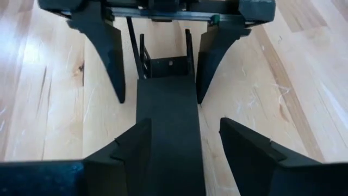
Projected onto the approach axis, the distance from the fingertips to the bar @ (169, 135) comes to 1.9 centimeters.
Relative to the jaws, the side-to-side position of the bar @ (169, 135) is 1.3 centimeters left.
